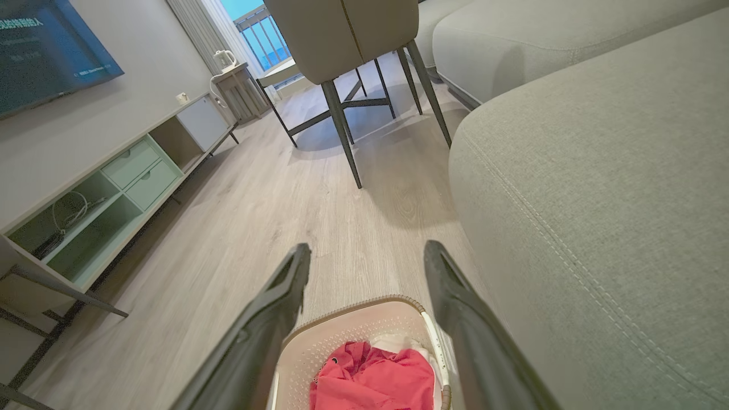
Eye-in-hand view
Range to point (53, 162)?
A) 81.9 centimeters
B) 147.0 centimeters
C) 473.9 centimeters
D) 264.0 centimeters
B)
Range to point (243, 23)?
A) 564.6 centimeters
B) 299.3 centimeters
B)
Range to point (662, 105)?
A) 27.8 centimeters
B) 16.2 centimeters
A)
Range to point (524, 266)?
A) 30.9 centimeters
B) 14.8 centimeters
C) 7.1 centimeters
A)
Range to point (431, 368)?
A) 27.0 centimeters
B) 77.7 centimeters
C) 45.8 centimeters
C)
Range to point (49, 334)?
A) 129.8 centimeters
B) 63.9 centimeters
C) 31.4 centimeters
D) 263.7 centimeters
A)
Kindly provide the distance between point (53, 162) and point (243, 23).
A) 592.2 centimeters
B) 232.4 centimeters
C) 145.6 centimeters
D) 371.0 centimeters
B)
